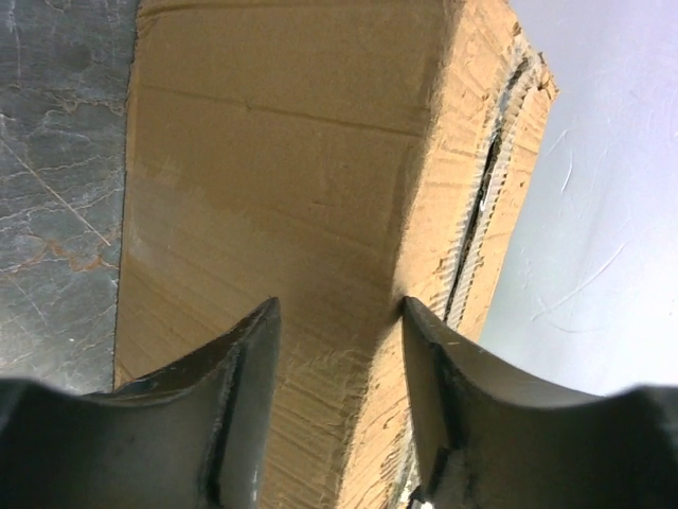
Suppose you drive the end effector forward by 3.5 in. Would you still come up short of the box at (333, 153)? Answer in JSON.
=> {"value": false}
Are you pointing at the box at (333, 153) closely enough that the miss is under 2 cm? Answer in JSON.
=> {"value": false}
